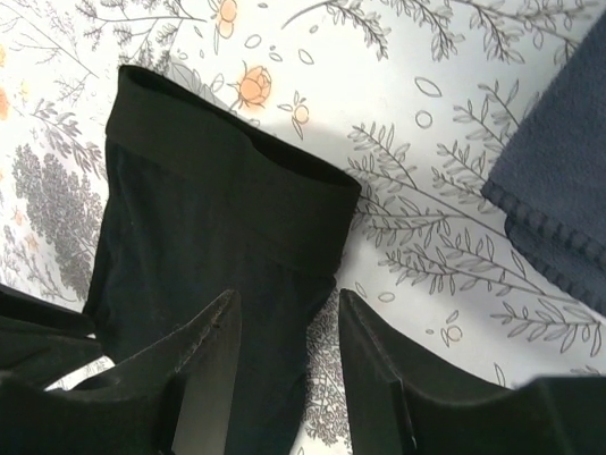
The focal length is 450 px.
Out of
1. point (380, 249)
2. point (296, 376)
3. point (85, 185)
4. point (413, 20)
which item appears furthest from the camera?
point (85, 185)

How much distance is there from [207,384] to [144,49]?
0.217 metres

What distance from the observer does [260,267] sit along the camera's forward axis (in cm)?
19.8

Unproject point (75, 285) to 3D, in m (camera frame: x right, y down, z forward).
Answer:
(-0.182, 0.046, 0.349)

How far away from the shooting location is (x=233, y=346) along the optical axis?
5.03 inches

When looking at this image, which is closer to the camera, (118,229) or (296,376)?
(296,376)

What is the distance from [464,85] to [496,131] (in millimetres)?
19

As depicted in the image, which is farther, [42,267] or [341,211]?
[42,267]

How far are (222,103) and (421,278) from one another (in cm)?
12.7

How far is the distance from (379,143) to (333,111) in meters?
0.025

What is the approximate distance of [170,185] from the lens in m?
0.233

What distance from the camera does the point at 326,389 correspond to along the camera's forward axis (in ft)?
0.707

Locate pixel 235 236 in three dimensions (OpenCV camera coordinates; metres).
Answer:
(-0.031, 0.004, 0.204)

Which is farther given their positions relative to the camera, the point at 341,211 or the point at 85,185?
the point at 85,185

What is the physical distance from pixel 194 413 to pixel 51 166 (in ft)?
1.050

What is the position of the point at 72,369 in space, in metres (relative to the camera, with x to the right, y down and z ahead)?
(-0.152, 0.093, 0.285)

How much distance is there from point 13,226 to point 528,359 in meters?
0.426

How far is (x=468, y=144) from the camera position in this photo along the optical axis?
158mm

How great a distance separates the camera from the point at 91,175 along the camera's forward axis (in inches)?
12.02

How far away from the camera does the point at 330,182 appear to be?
179mm

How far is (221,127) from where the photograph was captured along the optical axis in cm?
20.2

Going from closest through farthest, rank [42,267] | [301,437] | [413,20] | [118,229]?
1. [413,20]
2. [301,437]
3. [118,229]
4. [42,267]

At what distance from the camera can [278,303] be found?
19.5 centimetres
